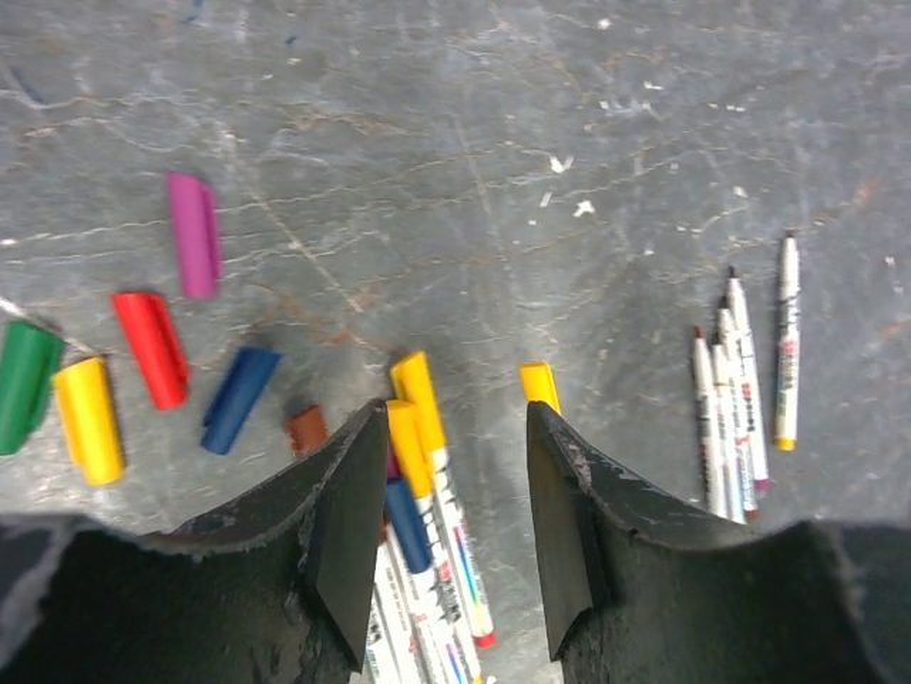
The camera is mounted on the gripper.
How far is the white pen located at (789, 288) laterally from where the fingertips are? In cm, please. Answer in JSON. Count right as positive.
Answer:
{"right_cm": 19.9}
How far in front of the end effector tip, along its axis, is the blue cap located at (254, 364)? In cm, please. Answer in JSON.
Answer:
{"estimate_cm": 4.1}
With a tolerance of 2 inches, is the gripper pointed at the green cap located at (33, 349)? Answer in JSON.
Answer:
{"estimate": false}
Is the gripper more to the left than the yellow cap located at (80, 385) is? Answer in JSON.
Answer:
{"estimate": false}
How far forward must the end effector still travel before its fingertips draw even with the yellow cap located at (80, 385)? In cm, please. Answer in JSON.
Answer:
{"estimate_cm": 2.3}
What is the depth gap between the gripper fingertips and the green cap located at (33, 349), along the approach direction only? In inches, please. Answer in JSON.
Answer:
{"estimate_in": 1.1}
